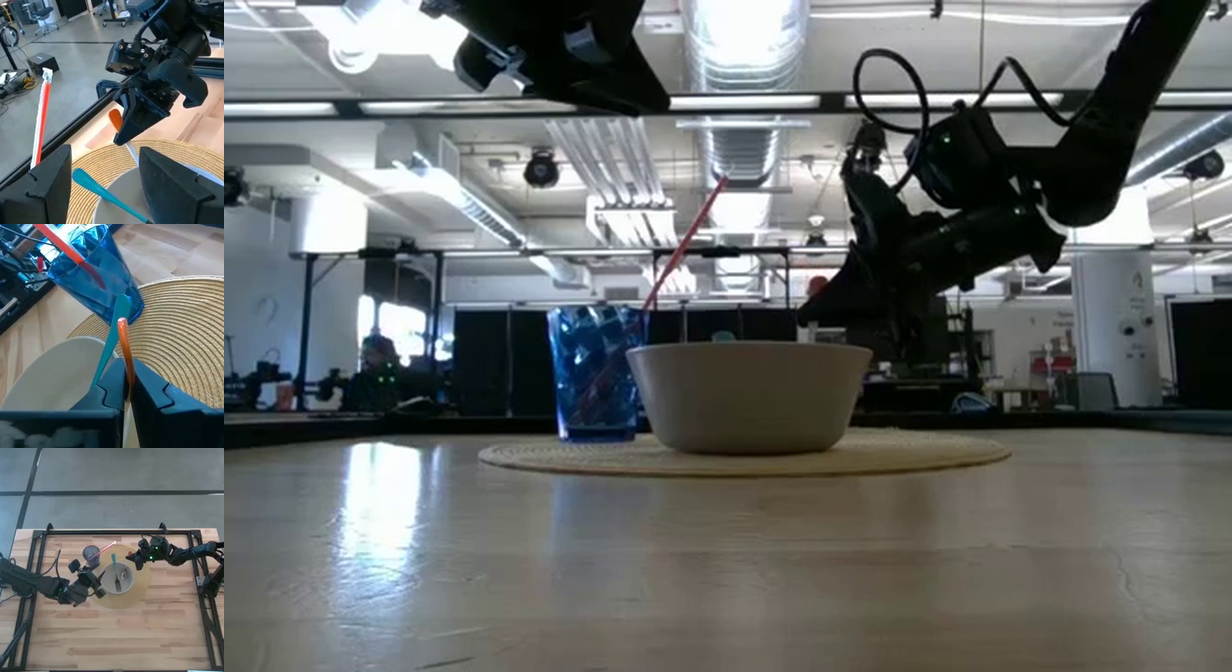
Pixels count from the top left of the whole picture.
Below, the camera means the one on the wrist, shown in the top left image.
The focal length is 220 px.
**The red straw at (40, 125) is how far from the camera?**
~0.219 m

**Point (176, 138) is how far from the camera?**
~0.444 m

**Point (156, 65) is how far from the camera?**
~0.312 m

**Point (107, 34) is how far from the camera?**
~4.091 m

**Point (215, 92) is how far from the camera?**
~0.537 m

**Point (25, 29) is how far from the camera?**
~5.380 m

